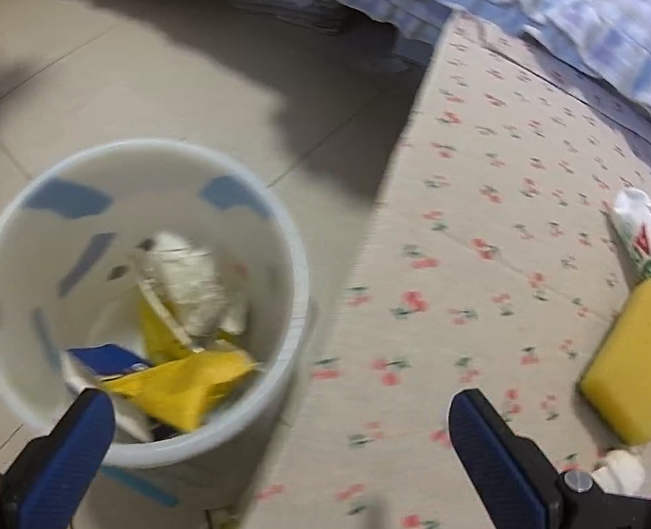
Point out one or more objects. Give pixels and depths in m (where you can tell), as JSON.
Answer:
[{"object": "yellow wrapper", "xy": [182, 388], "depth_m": 0.211}, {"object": "yellow pack", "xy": [640, 368]}, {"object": "white bin", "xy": [141, 313]}, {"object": "wad", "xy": [619, 470]}]

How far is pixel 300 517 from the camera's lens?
0.153 m

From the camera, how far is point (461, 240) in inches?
9.32

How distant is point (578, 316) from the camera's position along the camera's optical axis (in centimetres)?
23.1

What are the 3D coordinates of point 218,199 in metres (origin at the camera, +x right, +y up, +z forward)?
(-0.068, 0.042, 0.261)

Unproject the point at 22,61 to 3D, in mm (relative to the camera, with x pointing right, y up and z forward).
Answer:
(-661, 469, 680)

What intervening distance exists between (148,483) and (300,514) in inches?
8.55

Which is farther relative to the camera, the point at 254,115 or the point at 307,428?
the point at 254,115

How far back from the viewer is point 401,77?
32.08 inches

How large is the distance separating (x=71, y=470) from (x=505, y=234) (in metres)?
0.252

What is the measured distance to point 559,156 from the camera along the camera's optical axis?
11.89 inches

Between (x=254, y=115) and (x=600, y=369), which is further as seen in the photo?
(x=254, y=115)

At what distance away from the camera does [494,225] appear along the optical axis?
24.8 cm

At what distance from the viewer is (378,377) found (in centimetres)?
18.9

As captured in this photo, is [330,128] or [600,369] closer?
[600,369]

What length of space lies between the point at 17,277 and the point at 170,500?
22.4 cm

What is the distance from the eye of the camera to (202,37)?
77.8 centimetres

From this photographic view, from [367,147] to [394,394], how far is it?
571 millimetres
